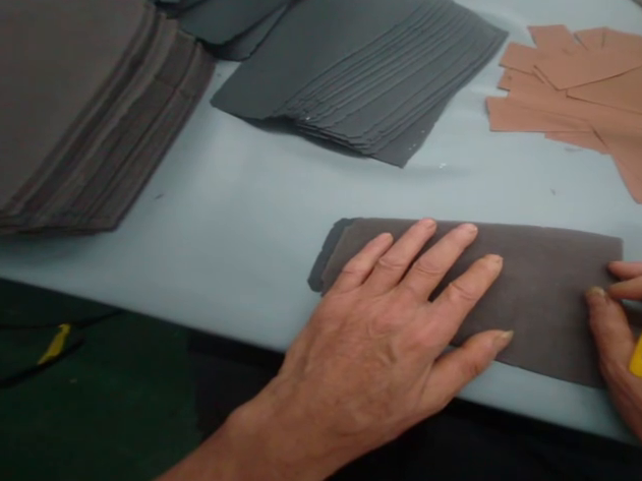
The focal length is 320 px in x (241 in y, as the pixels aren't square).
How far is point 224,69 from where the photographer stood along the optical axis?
0.980 feet

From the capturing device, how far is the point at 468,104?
247mm

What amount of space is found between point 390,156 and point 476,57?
0.534 ft

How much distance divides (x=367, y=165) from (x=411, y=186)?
0.134 feet

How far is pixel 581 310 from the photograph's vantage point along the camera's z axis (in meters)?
0.194

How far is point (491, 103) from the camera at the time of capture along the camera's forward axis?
242mm

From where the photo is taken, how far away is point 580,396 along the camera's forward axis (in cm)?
18.7

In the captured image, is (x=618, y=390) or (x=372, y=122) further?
(x=372, y=122)

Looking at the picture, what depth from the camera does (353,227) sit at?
23.9 cm

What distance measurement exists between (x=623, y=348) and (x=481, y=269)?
0.334 ft

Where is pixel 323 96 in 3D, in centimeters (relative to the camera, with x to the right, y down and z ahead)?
(-0.1, -14.6, 24.4)

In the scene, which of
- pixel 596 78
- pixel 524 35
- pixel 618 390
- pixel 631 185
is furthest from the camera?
pixel 524 35

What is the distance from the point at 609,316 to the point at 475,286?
0.089m

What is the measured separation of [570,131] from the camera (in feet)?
0.726

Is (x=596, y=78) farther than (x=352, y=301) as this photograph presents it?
Yes

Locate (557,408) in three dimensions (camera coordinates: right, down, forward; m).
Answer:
(0.146, 0.143, 0.190)

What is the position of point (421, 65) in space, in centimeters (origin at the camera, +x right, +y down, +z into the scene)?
(7.8, -19.7, 24.1)

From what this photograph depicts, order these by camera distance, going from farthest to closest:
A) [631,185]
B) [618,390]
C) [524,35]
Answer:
[524,35] → [631,185] → [618,390]

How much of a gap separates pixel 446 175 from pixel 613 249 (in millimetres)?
152

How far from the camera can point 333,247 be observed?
0.796ft

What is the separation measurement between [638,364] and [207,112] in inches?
15.01

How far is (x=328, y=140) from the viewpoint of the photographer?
24.9 cm
